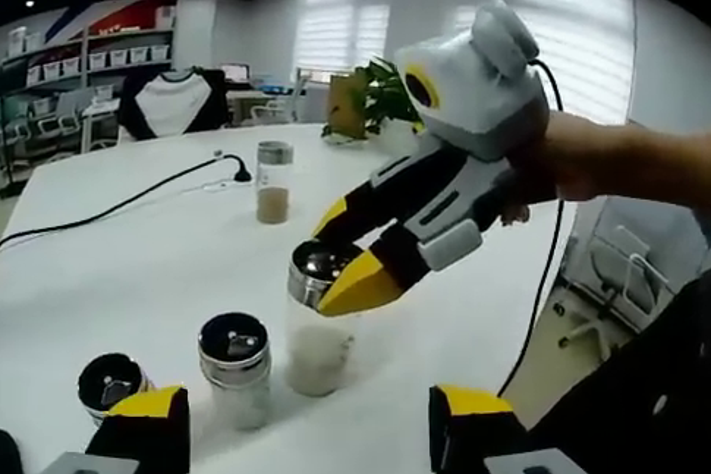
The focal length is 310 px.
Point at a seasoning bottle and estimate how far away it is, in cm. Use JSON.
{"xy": [274, 154], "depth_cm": 42.8}
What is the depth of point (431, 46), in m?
0.121
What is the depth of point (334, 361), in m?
0.219
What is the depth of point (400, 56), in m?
0.143
